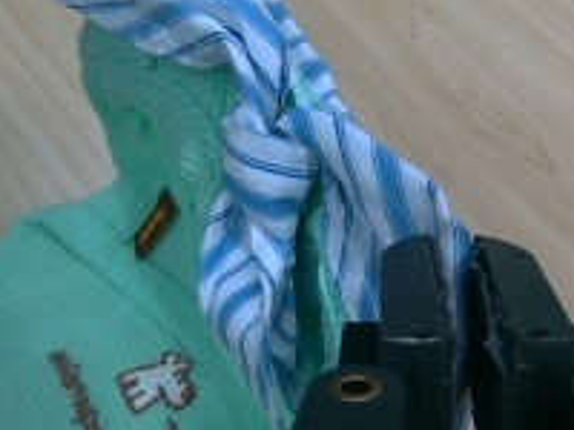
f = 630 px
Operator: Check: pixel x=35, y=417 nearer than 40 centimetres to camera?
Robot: yes
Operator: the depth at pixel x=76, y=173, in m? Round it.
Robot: 0.27 metres from the camera.
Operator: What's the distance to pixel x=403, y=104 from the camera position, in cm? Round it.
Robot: About 29 centimetres from the camera.
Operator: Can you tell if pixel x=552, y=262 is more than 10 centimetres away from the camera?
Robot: yes
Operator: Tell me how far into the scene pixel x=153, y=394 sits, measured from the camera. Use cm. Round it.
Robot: It's about 22 centimetres away.
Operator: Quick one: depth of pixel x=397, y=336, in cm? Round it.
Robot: Its depth is about 7 centimetres.
